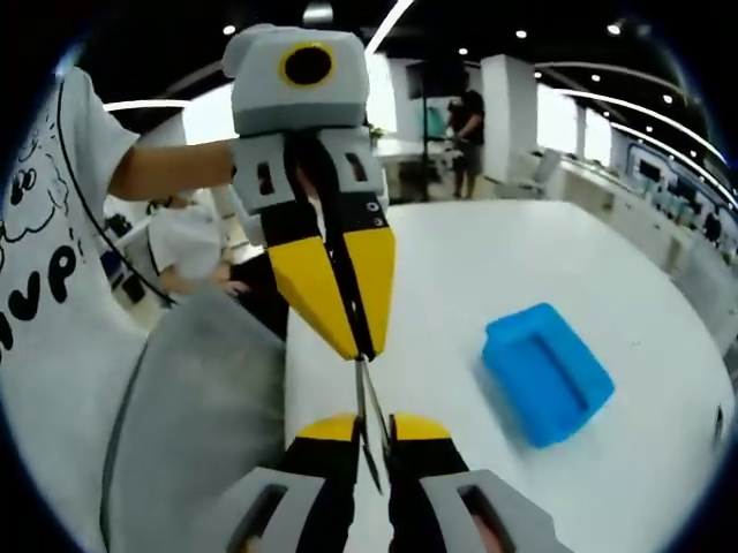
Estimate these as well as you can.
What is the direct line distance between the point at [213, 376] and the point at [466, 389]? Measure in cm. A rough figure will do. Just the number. 31
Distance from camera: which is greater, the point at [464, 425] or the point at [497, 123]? point at [497, 123]
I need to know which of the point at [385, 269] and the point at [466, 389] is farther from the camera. point at [466, 389]
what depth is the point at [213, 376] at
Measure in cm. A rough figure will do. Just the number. 25
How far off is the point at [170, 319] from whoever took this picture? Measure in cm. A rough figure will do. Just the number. 21
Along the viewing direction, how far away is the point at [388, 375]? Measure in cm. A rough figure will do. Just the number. 29
